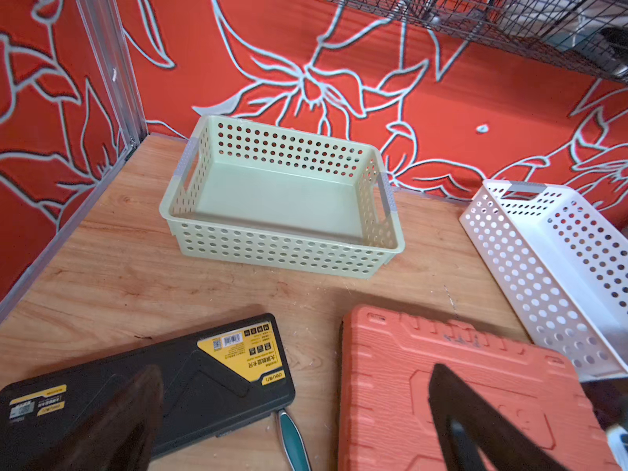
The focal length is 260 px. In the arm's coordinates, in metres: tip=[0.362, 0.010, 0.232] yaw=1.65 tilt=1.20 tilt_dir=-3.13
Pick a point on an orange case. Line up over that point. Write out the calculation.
Orange case: at (422, 366)
Going straight down, the gripper lands at: (254, 439)
Offset right in the picture ≈ 0.162 m
Offset up in the picture ≈ 0.053 m
Picture right, in the arm's axes = (cos(yaw), sin(yaw)) = (cos(1.65), sin(1.65)) = (-0.079, 0.997)
Picture up, in the arm's axes = (-sin(yaw), cos(yaw)) = (-0.997, -0.079)
Move = offset right × picture right + offset up × picture up = 0.162 × (-0.079, 0.997) + 0.053 × (-0.997, -0.079) = (-0.066, 0.157) m
New position = tip + move = (0.362, 0.010) + (-0.066, 0.157) = (0.296, 0.167) m
Distance to move = √((-0.066)² + 0.157²) = 0.170 m
Lined up before moving (within 0.02 m)? 0.170 ≥ 0.02, so no
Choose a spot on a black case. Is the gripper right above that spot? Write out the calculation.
Black case: at (183, 393)
Going straight down, the gripper lands at: (254, 439)
Offset right in the picture ≈ -0.070 m
Offset up in the picture ≈ 0.030 m
Picture right, in the arm's axes = (cos(yaw), sin(yaw)) = (cos(1.65), sin(1.65)) = (-0.079, 0.997)
Picture up, in the arm's axes = (-sin(yaw), cos(yaw)) = (-0.997, -0.079)
Move = offset right × picture right + offset up × picture up = -0.070 × (-0.079, 0.997) + 0.030 × (-0.997, -0.079) = (-0.024, -0.072) m
New position = tip + move = (0.362, 0.010) + (-0.024, -0.072) = (0.338, -0.062) m
Distance to move = √((-0.024)² + (-0.072)²) = 0.076 m
Lined up (within 0.02 m)? 0.076 ≥ 0.02, so no
